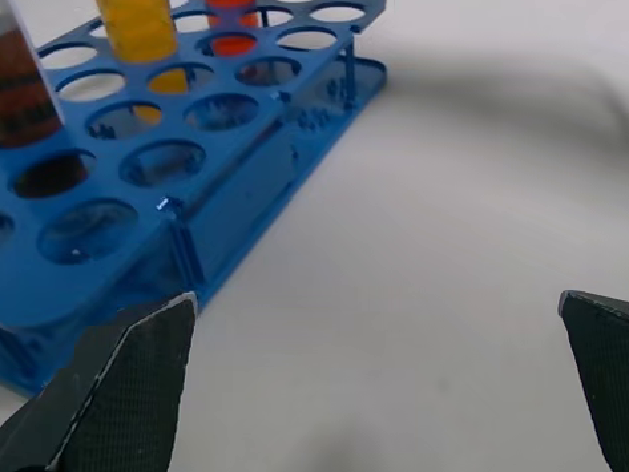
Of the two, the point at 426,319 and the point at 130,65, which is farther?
the point at 130,65

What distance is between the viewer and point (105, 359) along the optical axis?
6.9 cm

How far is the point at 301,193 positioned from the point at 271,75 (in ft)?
0.20

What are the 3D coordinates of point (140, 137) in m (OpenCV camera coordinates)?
(-0.065, -0.037, 0.201)

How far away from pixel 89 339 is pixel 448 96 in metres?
0.26

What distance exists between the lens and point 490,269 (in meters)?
0.19

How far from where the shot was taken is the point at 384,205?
0.23 meters

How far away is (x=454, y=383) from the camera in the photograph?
159mm

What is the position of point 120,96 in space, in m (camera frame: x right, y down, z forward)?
(-0.082, -0.059, 0.227)

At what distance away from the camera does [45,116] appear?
0.20 meters

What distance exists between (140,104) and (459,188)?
5.52 inches

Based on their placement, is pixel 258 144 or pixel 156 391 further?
pixel 258 144

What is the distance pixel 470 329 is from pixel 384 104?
6.17 inches

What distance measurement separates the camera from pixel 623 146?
0.25 m

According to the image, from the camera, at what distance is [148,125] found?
0.23 meters

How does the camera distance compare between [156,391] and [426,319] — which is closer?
[156,391]

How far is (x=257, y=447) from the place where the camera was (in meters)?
0.15

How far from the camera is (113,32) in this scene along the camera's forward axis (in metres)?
0.24

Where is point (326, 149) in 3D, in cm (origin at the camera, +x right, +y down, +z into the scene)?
(0.6, -4.2, 25.8)

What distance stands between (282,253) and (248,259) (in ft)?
0.04

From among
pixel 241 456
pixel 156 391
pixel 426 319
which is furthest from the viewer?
pixel 426 319

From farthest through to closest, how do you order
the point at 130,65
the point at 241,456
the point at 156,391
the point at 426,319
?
1. the point at 130,65
2. the point at 426,319
3. the point at 241,456
4. the point at 156,391

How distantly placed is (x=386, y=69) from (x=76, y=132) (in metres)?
0.18
